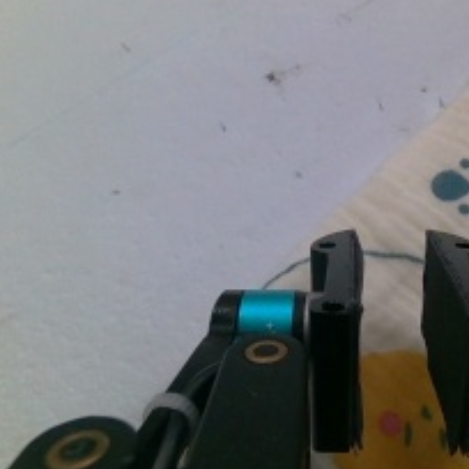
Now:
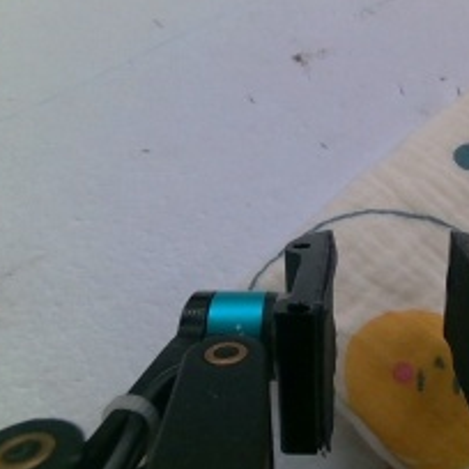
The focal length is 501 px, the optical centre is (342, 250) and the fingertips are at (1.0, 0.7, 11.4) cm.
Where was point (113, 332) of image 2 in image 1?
[87, 393]
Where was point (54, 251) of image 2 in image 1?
[25, 309]
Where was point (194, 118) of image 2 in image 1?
[164, 152]
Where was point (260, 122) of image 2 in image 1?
[232, 153]
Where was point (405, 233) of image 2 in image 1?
[382, 274]
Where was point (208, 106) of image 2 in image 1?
[178, 138]
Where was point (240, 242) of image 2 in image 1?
[213, 288]
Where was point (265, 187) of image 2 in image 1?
[238, 225]
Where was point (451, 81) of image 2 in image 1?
[433, 92]
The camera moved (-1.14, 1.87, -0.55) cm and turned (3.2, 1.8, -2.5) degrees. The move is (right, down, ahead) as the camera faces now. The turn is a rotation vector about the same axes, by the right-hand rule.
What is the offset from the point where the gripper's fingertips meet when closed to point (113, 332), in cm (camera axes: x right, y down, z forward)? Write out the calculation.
Same point in image 1: (87, 393)
Lens distortion: small
With the camera's turn undone = (87, 393) rotated by (-3.2, -1.8, 2.5) degrees = (55, 414)
Shift in y = 414 - 332 = 82 px
Pixels from centre = 414 - 250 = 164 px
Depth = (focal length * move down - pixels from centre * move ahead) / shift = (501 * 1.87 - 164 * (-0.55)) / 82 = (936.87 - (-90.2)) / 82 = 1027.07 / 82 = 12.5 cm
Right of the camera = (x - centre x) * depth / focal length = (113 - 342) * 12.5 / 501 = -5.7 cm
Down from the camera = (y - centre y) * depth / focal length = (332 - 250) * 12.5 / 501 = 2.0 cm
Offset = (right, down, depth) - fingertips = (-5.7, 2.0, 12.5) - (1.0, 0.7, 11.4) = (-6.7, 1.3, 1.1) cm
Between the fingers? no
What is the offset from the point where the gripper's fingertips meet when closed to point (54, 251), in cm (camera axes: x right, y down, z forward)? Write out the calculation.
Same point in image 1: (25, 309)
Lens distortion: small
With the camera's turn undone = (25, 309) rotated by (-3.2, -1.8, 2.5) degrees = (-3, 324)
Shift in y = 324 - 251 = 73 px
Pixels from centre = 324 - 250 = 74 px
Depth = (focal length * move down - pixels from centre * move ahead) / shift = (501 * 1.87 - 74 * (-0.55)) / 73 = (936.87 - (-40.7)) / 73 = 977.57 / 73 = 13.4 cm
Right of the camera = (x - centre x) * depth / focal length = (54 - 342) * 13.4 / 501 = -7.7 cm
Down from the camera = (y - centre y) * depth / focal length = (251 - 250) * 13.4 / 501 = 0.0 cm
Offset = (right, down, depth) - fingertips = (-7.7, 0.0, 13.4) - (1.0, 0.7, 11.4) = (-8.7, -0.7, 2.0) cm
Between the fingers? no
